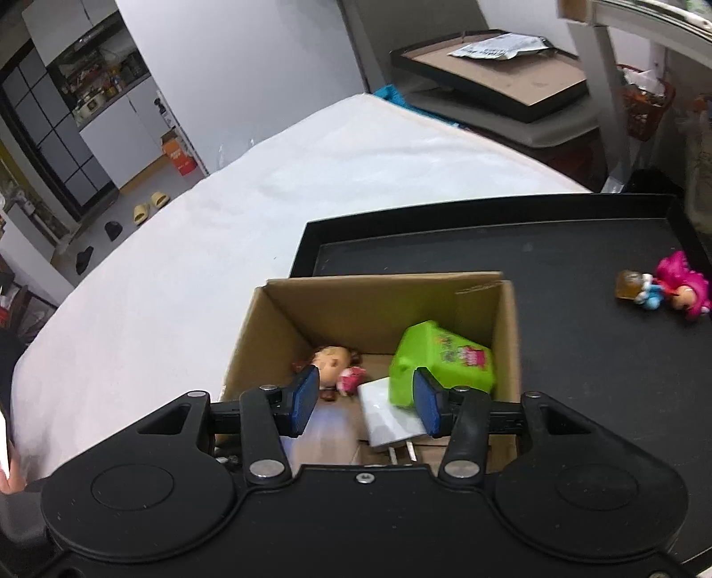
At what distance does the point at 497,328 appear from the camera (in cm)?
16.9

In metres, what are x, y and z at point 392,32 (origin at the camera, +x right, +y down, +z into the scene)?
(0.062, -0.590, 0.576)

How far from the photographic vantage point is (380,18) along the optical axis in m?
0.550

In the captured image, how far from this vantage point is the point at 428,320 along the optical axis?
0.186 metres

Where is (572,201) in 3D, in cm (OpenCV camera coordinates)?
(19.0, -8.5, 25.3)

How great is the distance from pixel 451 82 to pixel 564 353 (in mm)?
497

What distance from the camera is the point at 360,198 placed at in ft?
1.248

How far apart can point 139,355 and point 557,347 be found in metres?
0.434

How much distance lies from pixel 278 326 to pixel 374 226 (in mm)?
150

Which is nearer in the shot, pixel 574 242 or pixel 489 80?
pixel 574 242

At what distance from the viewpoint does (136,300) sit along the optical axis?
0.397 metres

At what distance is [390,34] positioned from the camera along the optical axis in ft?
1.889

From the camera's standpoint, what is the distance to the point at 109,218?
1.807 metres

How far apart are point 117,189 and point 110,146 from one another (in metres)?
0.533

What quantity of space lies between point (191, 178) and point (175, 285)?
1.610 meters

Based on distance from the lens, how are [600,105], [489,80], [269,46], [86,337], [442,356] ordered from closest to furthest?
[442,356] < [600,105] < [86,337] < [489,80] < [269,46]

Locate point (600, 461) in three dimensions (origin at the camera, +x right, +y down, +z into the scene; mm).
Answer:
(49, 35, 50)

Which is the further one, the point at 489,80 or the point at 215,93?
the point at 215,93

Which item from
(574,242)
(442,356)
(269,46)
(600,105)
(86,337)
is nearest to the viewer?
(442,356)

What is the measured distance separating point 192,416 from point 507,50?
748 mm

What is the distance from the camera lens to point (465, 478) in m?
0.054

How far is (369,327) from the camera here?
21.5 centimetres

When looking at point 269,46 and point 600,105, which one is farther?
point 269,46
